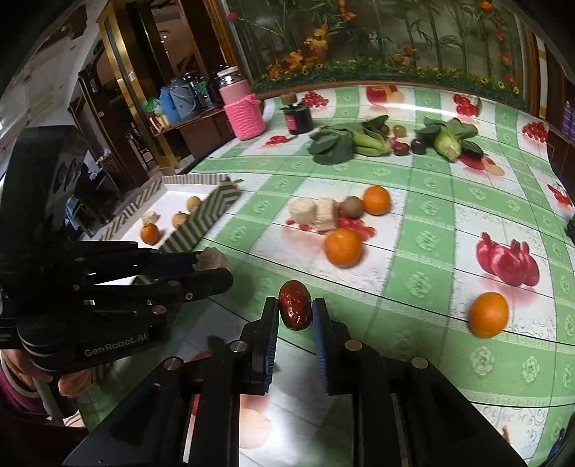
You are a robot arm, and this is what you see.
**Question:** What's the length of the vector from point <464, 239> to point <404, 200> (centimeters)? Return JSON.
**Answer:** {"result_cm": 8.0}

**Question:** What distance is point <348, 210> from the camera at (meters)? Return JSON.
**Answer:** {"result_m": 0.210}

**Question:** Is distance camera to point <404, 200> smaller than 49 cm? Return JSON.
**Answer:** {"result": true}

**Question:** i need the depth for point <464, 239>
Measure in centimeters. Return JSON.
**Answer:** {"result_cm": 16.7}

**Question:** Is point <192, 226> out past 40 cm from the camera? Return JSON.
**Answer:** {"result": false}

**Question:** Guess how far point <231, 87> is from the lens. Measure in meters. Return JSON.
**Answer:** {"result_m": 0.379}

